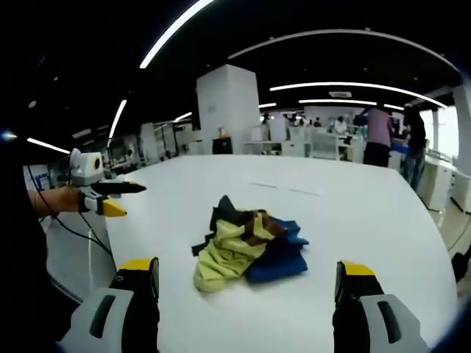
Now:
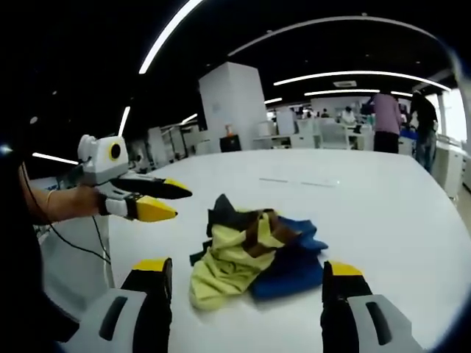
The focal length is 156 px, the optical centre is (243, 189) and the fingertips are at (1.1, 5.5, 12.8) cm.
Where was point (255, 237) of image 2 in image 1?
[251, 231]
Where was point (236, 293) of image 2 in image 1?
[235, 276]
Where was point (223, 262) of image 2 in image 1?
[224, 250]
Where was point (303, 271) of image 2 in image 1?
[288, 260]
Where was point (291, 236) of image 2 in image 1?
[280, 231]
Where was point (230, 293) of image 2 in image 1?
[230, 276]
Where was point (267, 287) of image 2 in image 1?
[259, 272]
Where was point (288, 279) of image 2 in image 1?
[276, 266]
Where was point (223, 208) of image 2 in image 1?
[225, 207]
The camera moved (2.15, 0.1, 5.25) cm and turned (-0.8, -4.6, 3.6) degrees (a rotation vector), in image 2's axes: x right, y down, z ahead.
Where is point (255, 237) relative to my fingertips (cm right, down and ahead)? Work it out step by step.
Match in image 1: (251, 231)
Lens distortion: small
Corrected for the turn = (251, 231) rotated by (0.8, 4.6, -3.6) degrees = (266, 228)
Disparity in x = 266 − 255 = 11 px
Pixels from centre = 266 − 243 = 23 px
Depth = (focal length × move right − pixels from centre × move ahead) / disparity = (156 × 2.15 − 23 × 5.25) / 11 = (335.4 − 120.75) / 11 = 214.65 / 11 = 19.5 cm
Right of the camera ≈ 1.5 cm
Down from the camera ≈ 6.2 cm
Offset = (right, down, depth) − fingertips = (1.5, 6.2, 19.5) − (1.1, 5.5, 12.8) = (0.4, 0.7, 6.7) cm
Would the fingertips close on that exact spot? no
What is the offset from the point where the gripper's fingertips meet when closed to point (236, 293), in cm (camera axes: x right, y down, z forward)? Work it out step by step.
Match in image 1: (235, 276)
Lens distortion: too large to triangulate
Depth by eye ≈ 16.9 cm
Right of the camera ≈ -0.9 cm
Down from the camera ≈ 13.3 cm
Offset = (right, down, depth) − fingertips = (-0.9, 13.3, 16.9) − (1.1, 5.5, 12.8) = (-2.0, 7.8, 4.1) cm
Would the fingertips close on that exact spot? no
